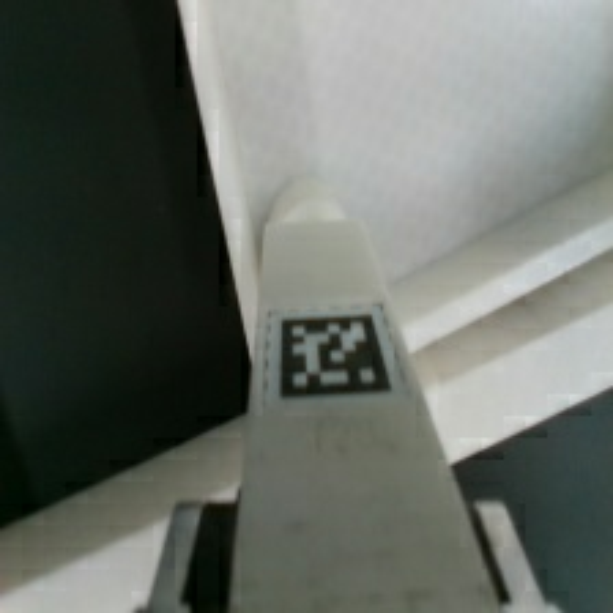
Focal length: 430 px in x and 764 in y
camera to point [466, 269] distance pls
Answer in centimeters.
17.0 centimeters.

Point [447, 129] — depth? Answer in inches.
6.7 inches.

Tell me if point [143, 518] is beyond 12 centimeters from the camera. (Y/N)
Y.

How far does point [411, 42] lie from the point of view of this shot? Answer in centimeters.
16.2 centimeters.

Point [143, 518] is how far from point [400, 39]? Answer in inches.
5.5 inches.

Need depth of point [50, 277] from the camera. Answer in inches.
6.6 inches.

